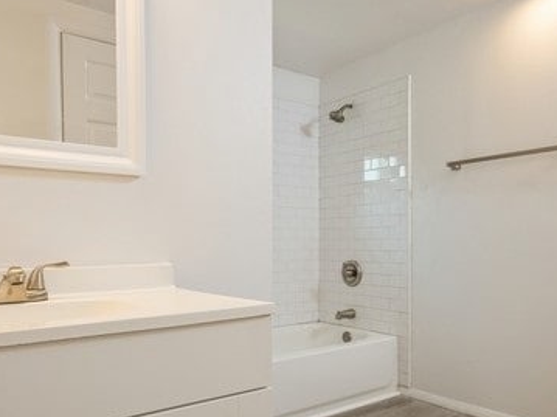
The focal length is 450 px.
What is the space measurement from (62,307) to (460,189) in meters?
2.18

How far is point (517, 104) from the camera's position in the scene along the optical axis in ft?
7.68

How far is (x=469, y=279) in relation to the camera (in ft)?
8.11

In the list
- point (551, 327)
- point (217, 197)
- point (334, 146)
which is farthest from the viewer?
point (334, 146)

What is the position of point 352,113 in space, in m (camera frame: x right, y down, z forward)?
(0.53, -0.66, 3.22)

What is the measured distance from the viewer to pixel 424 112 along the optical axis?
2.76 meters

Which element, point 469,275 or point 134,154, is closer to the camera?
point 134,154

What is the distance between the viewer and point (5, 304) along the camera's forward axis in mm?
1036

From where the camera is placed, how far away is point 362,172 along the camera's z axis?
3.14 meters

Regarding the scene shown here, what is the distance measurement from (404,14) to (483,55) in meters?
0.49

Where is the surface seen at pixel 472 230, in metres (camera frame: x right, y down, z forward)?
(1.08, 0.13, 2.48)

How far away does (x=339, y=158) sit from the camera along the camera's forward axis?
3322 mm

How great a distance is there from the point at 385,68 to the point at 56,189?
237cm

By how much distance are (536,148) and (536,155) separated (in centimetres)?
4

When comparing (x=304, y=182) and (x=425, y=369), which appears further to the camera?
(x=304, y=182)

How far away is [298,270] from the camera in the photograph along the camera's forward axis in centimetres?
333

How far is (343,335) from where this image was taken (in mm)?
3092

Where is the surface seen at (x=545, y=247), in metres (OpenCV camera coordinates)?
(1.31, 0.19, 2.18)

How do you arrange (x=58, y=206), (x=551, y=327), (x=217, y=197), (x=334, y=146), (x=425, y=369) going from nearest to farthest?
(x=58, y=206) → (x=217, y=197) → (x=551, y=327) → (x=425, y=369) → (x=334, y=146)

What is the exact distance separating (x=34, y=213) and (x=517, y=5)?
7.98ft

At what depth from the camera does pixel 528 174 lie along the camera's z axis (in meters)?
2.27

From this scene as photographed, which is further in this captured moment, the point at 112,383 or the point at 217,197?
the point at 217,197

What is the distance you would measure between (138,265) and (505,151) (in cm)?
198
